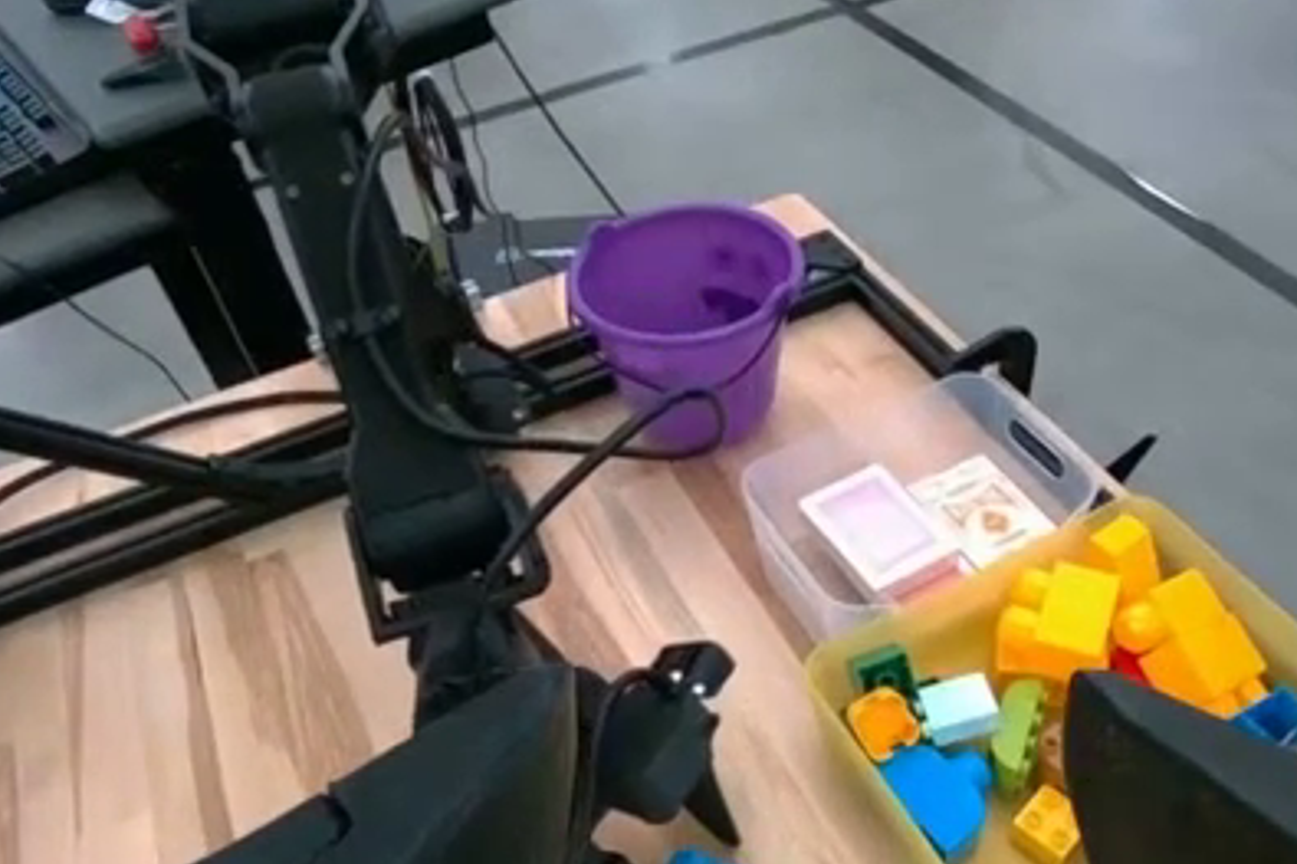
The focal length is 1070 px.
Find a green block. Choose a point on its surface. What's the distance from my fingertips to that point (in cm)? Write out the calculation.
Where the fingertips would meet: pixel (825, 708), depth ≈ 10.9 cm
Green block: pixel (1019, 737), depth ≈ 59.6 cm
Forward = object depth − fingertip depth = 59.6 − 10.9 = 48.7 cm
Right of the fingertips ≈ 15.6 cm
Down from the fingertips ≈ 9.9 cm
Straight-line distance = √(forward² + right² + down²) = √(48.7² + 15.6² + 9.9²) = 52.1 cm
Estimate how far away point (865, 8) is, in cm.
345.7
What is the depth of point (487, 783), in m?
0.078
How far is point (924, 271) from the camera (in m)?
2.465
